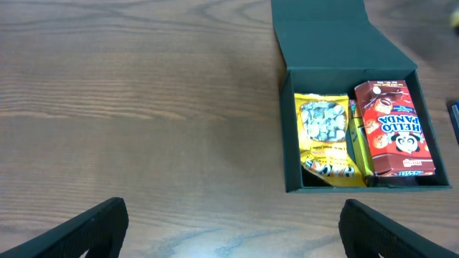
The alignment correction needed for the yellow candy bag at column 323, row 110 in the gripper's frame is 150 mm right and 68 mm down.
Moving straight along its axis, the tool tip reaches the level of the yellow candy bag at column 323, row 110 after 286 mm.
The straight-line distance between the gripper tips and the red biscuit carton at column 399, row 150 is 314 mm.
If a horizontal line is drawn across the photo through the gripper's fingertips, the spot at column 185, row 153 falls above it.
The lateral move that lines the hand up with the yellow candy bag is 150 mm right.
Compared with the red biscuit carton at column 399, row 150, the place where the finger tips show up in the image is lower.
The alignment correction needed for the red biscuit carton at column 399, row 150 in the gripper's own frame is 227 mm right and 90 mm down.
